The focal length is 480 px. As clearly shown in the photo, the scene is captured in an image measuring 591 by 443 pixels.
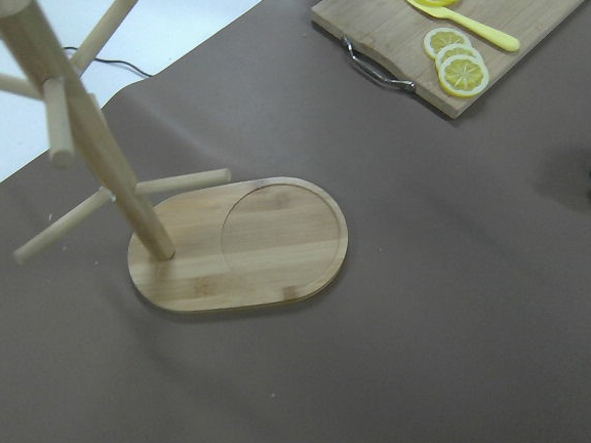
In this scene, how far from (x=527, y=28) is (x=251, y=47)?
0.350 meters

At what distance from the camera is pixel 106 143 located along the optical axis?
12.32 inches

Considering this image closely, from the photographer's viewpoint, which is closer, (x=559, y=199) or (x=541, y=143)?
(x=559, y=199)

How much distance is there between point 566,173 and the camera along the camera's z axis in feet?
1.694

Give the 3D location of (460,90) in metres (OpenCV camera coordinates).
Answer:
(0.188, -0.149, 0.544)

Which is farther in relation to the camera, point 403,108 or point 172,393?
point 403,108

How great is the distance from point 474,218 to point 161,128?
0.361m

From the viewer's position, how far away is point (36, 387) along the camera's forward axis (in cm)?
42.1

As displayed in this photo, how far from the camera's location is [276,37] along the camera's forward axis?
62.2cm

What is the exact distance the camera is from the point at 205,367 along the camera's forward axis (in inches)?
16.76

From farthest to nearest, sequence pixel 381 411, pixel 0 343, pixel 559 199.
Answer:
pixel 559 199 → pixel 0 343 → pixel 381 411

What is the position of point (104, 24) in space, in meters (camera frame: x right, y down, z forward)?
(-0.109, -0.113, 0.277)

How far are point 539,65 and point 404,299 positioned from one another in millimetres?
365

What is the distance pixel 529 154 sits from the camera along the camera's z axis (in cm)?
52.9

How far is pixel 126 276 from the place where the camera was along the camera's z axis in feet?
1.541

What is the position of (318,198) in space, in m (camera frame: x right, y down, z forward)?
(0.024, -0.024, 0.497)

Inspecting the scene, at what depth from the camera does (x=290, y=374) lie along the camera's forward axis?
42.1 centimetres

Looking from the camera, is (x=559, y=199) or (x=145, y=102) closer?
(x=559, y=199)

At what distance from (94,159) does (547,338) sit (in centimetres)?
40.8

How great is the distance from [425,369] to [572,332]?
0.144 meters

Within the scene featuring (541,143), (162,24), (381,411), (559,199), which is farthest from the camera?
(162,24)

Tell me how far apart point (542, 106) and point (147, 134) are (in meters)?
0.463

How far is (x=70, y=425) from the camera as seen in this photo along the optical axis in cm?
40.5
